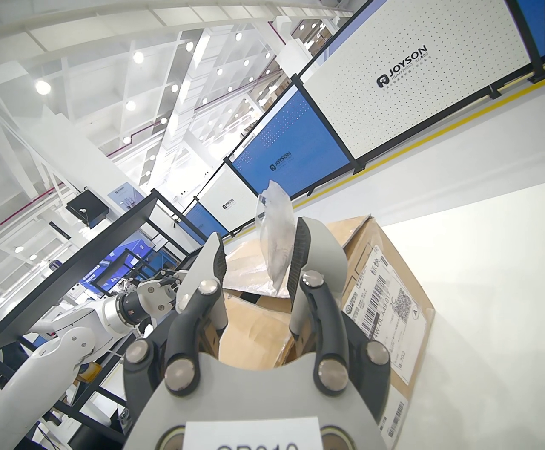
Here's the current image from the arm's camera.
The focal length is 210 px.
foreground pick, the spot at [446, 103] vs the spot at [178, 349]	The spot at [178, 349].
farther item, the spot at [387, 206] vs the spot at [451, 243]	The spot at [387, 206].
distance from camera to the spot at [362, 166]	7.4 ft.
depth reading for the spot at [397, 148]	6.5 ft.
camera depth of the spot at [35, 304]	2.1 ft.
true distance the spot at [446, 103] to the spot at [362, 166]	2.9 ft.
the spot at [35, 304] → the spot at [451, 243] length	3.7 ft.
